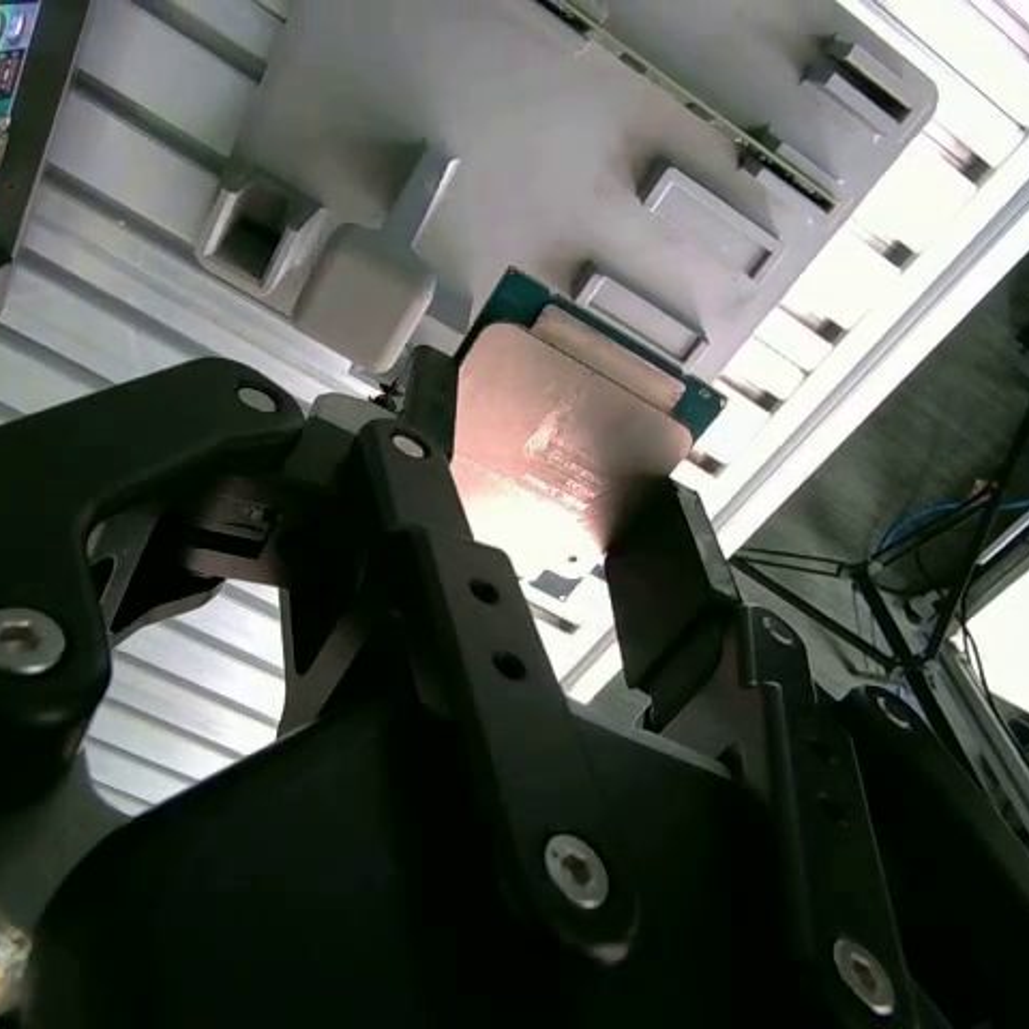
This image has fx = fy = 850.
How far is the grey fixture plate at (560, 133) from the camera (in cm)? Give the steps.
Real size ≈ 21.6 cm
Edge pixels: (280, 38), (848, 213)
Apparent size = √((848 − 280)² + (213 − 38)²) = 594 px
Depth = focal length × real size ÷ apparent size = 850 × 21.6 ÷ 594 = 30.9 cm
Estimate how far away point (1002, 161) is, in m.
0.33
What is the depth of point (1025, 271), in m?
1.16
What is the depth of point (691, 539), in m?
0.14
